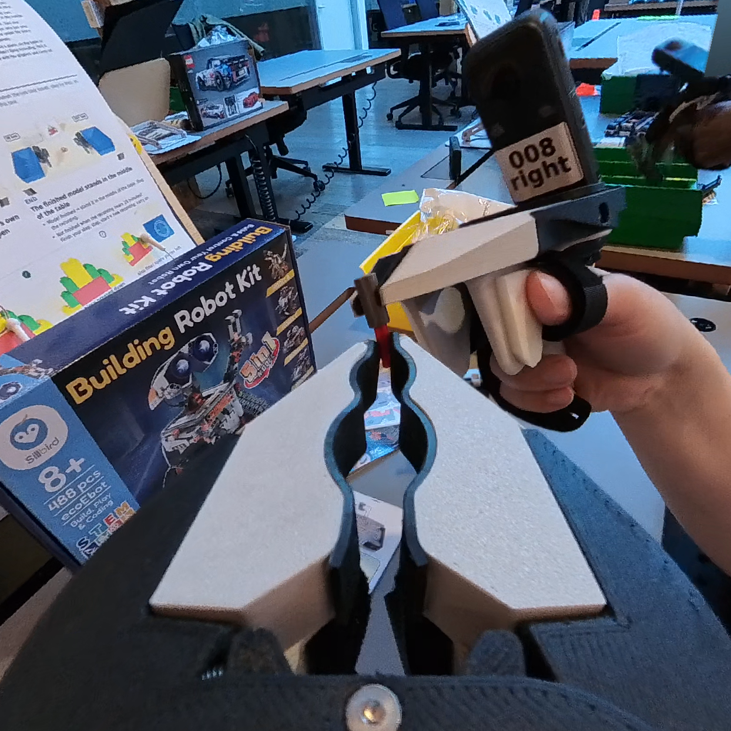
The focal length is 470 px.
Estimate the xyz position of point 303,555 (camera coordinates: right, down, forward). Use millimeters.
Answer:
(-9, 29, 71)

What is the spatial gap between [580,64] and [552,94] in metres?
1.825

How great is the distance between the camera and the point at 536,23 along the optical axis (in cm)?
21.2

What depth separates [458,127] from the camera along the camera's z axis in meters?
4.391

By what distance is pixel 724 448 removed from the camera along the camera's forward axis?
0.897 ft

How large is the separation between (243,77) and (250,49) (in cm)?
12.8

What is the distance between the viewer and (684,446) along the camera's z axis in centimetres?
27.4

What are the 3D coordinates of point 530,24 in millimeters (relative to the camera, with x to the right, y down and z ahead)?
(74, -151, 213)

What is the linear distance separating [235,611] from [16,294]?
0.461 m

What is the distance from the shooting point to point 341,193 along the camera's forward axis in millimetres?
3298

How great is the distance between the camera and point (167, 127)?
1961 mm

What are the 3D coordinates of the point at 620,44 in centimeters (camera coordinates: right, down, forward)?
(79.8, -99.2, 147.2)

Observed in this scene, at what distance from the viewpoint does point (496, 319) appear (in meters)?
0.171

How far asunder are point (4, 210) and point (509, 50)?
41.9cm

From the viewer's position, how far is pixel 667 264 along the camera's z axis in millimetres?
760

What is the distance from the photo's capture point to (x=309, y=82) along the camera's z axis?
2.448 meters
